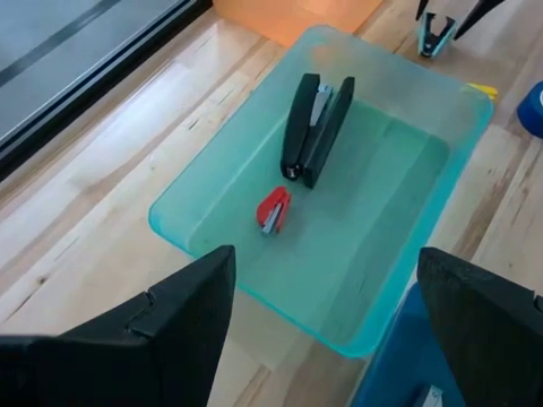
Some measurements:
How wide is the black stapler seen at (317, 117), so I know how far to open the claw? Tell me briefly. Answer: Approximately 50 mm.
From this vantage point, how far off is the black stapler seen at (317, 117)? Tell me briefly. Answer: It's 360 mm away.
